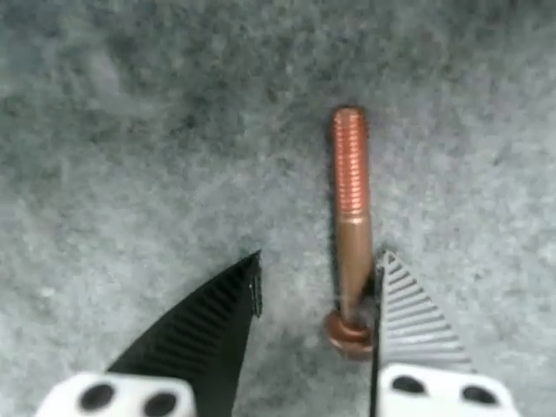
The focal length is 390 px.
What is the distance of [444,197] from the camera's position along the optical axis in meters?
0.113

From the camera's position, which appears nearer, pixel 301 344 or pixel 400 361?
pixel 400 361

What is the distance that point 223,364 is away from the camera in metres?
0.094

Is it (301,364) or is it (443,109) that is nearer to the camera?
(443,109)

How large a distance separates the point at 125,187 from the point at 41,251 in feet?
0.127

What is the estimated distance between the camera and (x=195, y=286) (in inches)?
5.10

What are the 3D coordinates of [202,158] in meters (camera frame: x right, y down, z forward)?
(-0.022, -0.015, 0.113)

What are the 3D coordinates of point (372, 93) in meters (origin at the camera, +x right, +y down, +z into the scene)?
(0.025, -0.031, 0.104)

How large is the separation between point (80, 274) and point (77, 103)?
0.185 feet

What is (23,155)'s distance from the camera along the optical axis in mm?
116

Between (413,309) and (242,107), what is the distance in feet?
0.227

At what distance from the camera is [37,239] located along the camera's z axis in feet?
0.415

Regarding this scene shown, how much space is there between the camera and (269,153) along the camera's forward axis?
11.2 centimetres

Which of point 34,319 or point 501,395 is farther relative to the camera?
point 34,319

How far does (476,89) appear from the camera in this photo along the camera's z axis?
10.2 centimetres

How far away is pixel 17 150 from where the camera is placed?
116 mm

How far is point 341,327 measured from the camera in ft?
0.418

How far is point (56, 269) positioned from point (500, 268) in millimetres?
142

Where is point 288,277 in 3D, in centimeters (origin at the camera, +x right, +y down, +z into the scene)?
(0.4, 2.2, 12.6)

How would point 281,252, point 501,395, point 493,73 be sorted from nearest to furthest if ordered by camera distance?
point 501,395
point 493,73
point 281,252

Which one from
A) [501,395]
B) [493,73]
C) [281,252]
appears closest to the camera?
[501,395]

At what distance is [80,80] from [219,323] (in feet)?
0.248

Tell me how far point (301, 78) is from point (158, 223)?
0.201 ft
